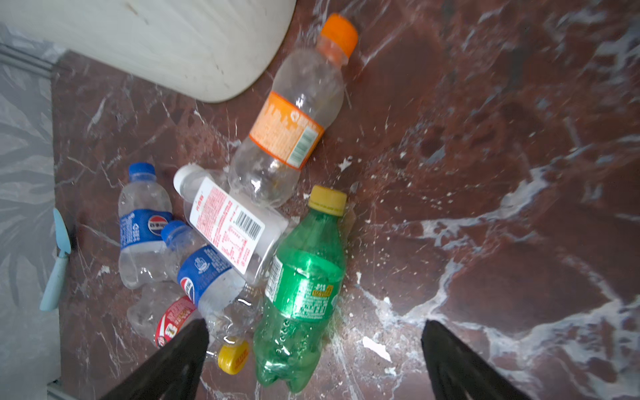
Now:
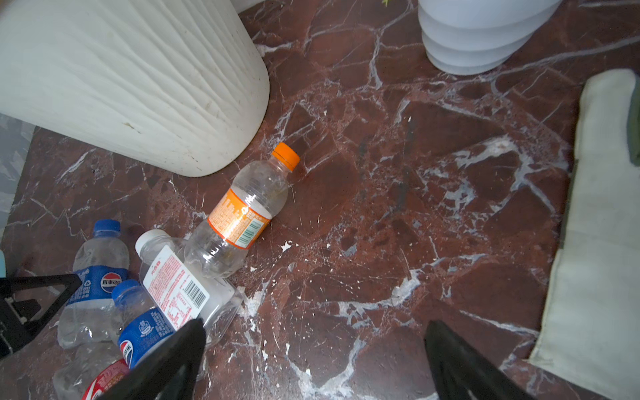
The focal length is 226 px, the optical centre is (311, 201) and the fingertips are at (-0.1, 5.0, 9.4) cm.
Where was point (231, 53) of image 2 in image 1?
out of view
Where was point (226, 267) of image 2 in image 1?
[275, 196]
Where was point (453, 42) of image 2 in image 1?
out of view
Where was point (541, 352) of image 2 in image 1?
out of view
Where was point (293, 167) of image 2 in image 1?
[349, 52]
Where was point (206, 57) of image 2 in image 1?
out of view
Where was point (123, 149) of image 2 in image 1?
[135, 59]
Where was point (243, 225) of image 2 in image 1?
[294, 136]
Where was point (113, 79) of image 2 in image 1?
out of view
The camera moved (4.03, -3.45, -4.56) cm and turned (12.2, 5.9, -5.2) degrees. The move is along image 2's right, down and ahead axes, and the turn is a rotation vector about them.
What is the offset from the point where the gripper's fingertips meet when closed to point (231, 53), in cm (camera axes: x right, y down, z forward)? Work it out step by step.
Match in image 1: out of view, so can't triangulate
Estimated depth: about 24.2 cm
Right of the camera: about -8.6 cm
Down from the camera: about -14.9 cm
Offset = (right, down, depth) - fingertips = (-8.6, -14.9, 24.2) - (-0.1, 5.0, 9.4) = (-8.5, -19.9, 14.8) cm
Would closing now pinch that exact spot? no
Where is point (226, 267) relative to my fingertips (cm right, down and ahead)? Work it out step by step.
Match in image 1: (275, 196)
Lens distortion: small, but non-square pixels can throw off triangulation
Estimated depth: about 24.2 cm
Right of the camera: about -9.1 cm
Down from the camera: about 6.6 cm
Offset = (right, down, depth) - fingertips = (-9.1, 6.6, 24.2) - (-0.1, 5.0, 9.4) = (-9.0, 1.6, 14.8) cm
Would closing now pinch that exact spot? no
